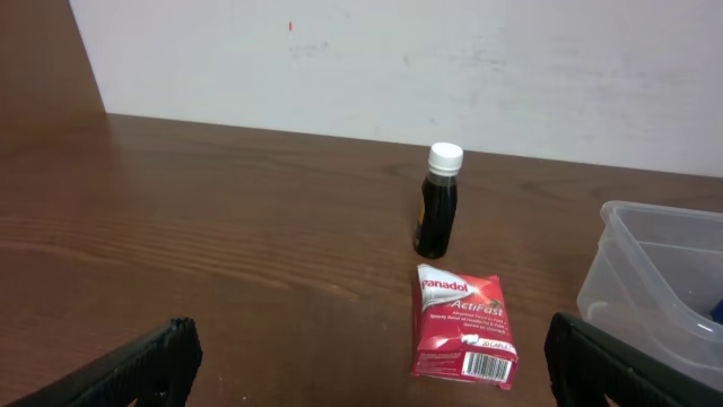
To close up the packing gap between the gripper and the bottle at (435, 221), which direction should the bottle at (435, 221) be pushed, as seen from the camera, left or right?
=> Left
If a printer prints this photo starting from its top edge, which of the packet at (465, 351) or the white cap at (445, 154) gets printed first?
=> The white cap
